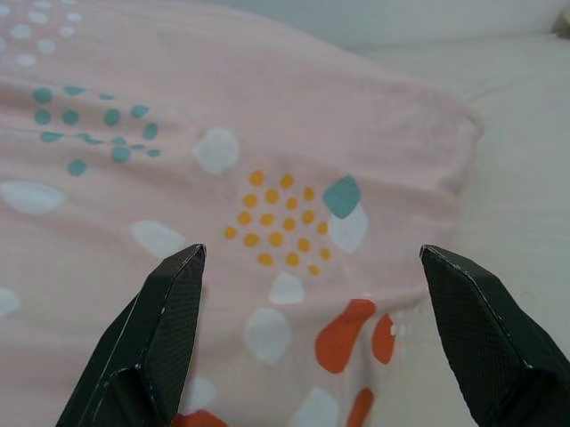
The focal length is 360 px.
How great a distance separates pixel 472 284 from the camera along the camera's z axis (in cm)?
8.5

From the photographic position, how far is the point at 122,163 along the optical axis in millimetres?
158

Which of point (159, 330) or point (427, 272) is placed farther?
point (427, 272)

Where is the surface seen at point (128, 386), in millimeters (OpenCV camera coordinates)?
(-29, 33, 67)

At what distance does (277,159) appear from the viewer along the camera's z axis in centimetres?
19.8

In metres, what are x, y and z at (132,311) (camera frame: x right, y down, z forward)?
(-0.033, 0.022, 0.078)

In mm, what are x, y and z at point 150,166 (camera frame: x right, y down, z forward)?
(-59, -19, 162)

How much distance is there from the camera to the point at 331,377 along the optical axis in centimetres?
17.1

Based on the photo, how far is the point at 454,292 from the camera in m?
0.09

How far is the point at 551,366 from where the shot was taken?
65 mm

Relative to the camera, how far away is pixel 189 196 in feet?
0.55

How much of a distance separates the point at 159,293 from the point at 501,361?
0.239 ft

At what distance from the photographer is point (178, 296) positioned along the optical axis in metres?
0.09

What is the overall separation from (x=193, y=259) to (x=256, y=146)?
10.4 centimetres

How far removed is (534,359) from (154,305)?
0.248 feet

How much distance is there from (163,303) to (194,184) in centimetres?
9.8

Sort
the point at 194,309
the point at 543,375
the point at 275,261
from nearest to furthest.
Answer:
1. the point at 543,375
2. the point at 194,309
3. the point at 275,261

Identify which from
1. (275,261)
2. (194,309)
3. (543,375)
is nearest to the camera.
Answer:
(543,375)

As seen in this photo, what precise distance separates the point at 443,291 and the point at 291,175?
0.12 meters

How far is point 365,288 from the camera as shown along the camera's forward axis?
0.20 metres

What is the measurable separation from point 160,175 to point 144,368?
109 mm

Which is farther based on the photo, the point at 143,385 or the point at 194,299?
the point at 194,299
